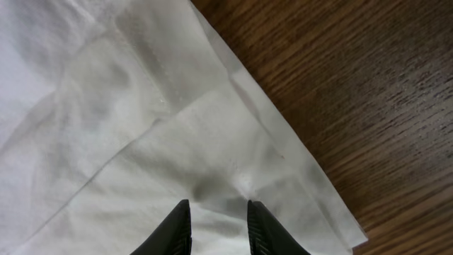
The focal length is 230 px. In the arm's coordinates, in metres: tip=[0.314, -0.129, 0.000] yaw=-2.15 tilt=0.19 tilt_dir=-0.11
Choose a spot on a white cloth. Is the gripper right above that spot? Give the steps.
White cloth: pixel (144, 126)
Going straight down, the gripper lands at: (226, 194)
Gap right in the image ~ -0.037 m
Gap up in the image ~ 0.032 m
Image right, in the arm's axes = (cos(yaw), sin(yaw)) = (cos(-2.15), sin(-2.15)) = (-0.547, -0.837)
Image up, in the arm's axes = (-sin(yaw), cos(yaw)) = (0.837, -0.547)
Move = gap right * image right + gap up * image up = -0.037 * (-0.547, -0.837) + 0.032 * (0.837, -0.547) = (0.047, 0.013) m
Target = tip + move = (0.314, -0.129) + (0.047, 0.013) = (0.361, -0.116) m
Distance to move = sqrt(0.047**2 + 0.013**2) = 0.049 m
Lined up (within 0.02 m)? 0.049 >= 0.02, so no
